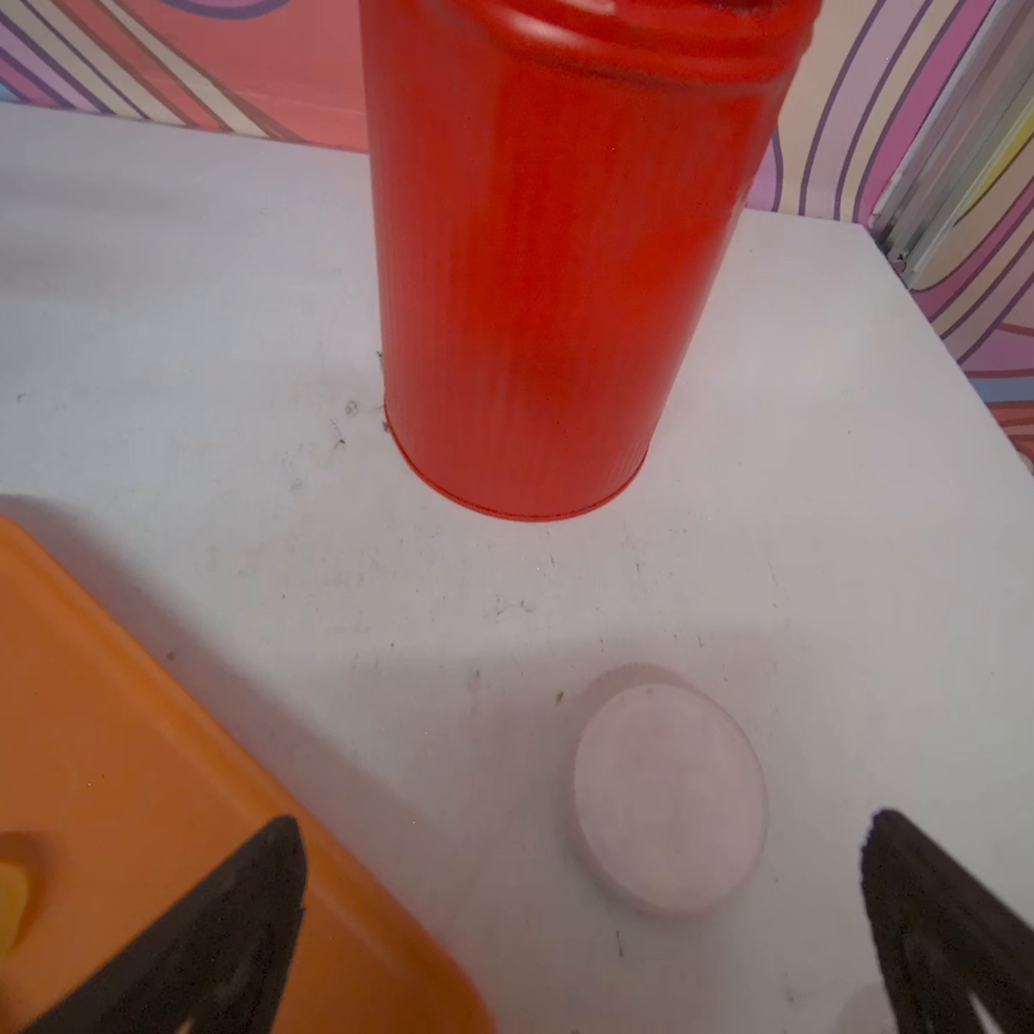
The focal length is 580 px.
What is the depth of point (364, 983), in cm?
12.9
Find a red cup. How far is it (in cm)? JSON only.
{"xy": [552, 267], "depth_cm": 13.3}
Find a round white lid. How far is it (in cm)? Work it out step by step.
Position in the image: (669, 787)
Endpoints: (572, 794), (767, 794)
Span in the image = 767 − 572 = 195 px
Actual span ≈ 5.5 cm
Depth = focal length × actual span / span in the image = 580 × 5.5 / 195 = 16.4 cm
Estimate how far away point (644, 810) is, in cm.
15.1
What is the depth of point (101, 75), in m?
0.308
